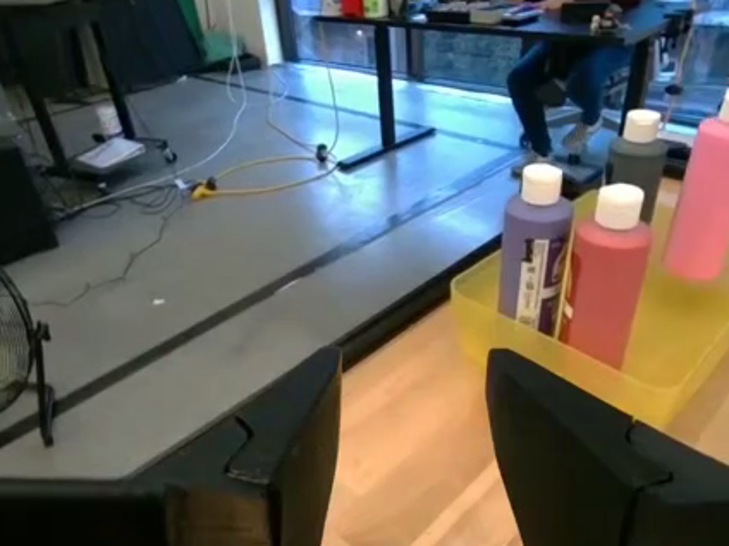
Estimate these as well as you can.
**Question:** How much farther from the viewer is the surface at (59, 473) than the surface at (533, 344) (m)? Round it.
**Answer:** About 1.0 m

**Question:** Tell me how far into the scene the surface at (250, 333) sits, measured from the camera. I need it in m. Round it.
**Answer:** About 1.9 m

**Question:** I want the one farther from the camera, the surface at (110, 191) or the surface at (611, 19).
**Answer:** The surface at (110, 191)

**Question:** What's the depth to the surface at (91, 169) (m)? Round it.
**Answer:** About 3.0 m

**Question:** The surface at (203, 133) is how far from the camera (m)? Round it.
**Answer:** About 3.7 m

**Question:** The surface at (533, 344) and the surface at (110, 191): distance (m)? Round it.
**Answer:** About 3.0 m

